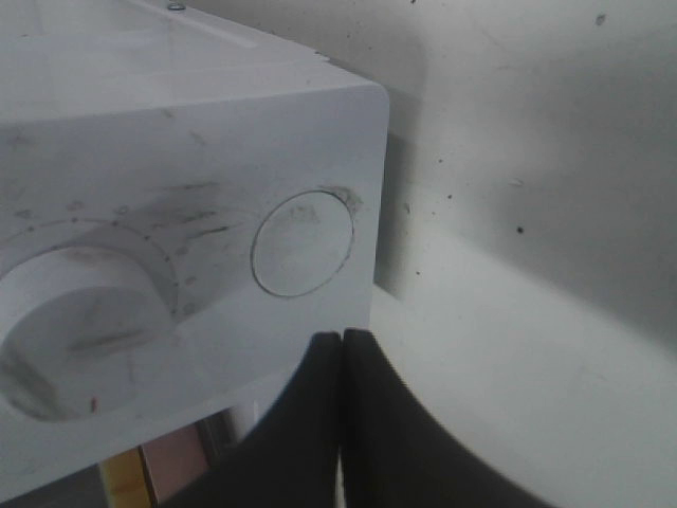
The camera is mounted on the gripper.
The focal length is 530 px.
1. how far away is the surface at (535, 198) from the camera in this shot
That's 0.14m.
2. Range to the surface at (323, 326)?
I'd estimate 0.18m.
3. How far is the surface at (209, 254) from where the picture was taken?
Approximately 0.14m.
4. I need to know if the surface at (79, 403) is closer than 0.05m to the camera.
no
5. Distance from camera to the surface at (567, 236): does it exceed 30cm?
no
